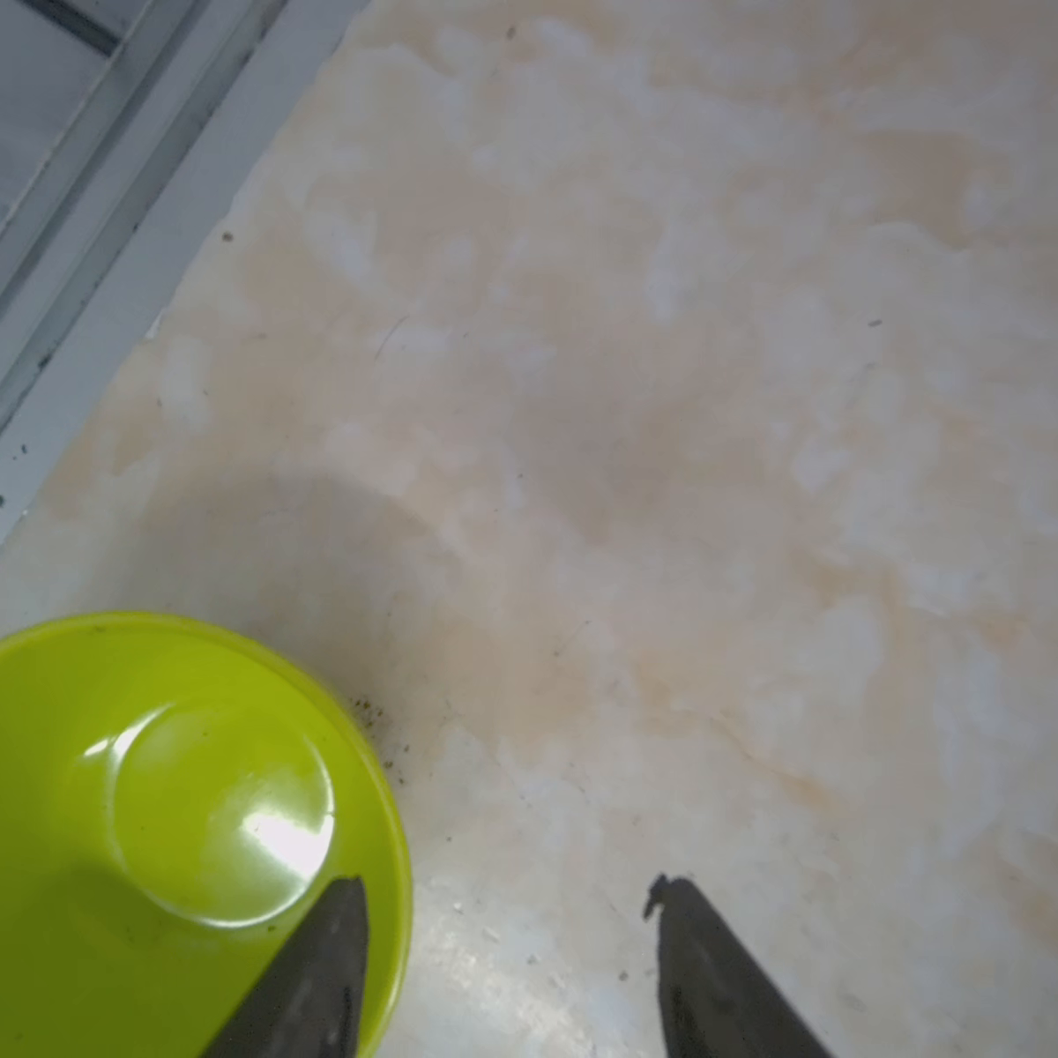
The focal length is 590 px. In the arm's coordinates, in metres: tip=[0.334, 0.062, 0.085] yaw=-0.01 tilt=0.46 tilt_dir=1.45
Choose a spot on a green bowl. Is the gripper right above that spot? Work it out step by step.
Green bowl: pixel (122, 799)
Where the gripper would land: (479, 743)
Offset right in the image: about -0.099 m
Offset up in the image: about -0.012 m
Image right, in the arm's axes = (cos(yaw), sin(yaw)) = (cos(-0.01), sin(-0.01)) = (1.000, -0.010)
Image up, in the arm's axes = (-sin(yaw), cos(yaw)) = (0.010, 1.000)
Move = offset right * image right + offset up * image up = -0.099 * (1.000, -0.010) + (-0.012) * (0.010, 1.000) = (-0.099, -0.011) m
Target = tip + move = (0.334, 0.062) + (-0.099, -0.011) = (0.235, 0.051) m
Distance to move = sqrt((-0.099)^2 + (-0.011)^2) = 0.100 m
Lined up (within 0.02 m)? 0.100 >= 0.02, so no
